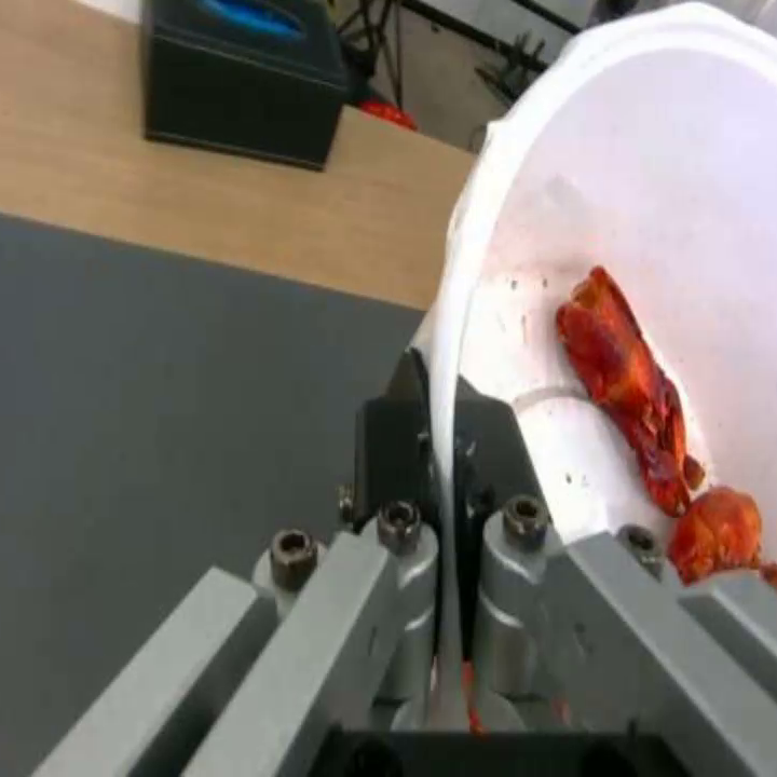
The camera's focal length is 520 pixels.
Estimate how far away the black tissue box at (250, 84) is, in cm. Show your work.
Physical size ≈ 20.3 cm
Opposite edges: (144, 84), (345, 84)
Size in the image = 345 − 144 = 201 px
Depth = focal length × physical size ÷ size in the image = 520 × 20.3 ÷ 201 = 52.5 cm
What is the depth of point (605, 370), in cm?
20.3
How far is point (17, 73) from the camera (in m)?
0.51
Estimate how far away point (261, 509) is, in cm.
41.9
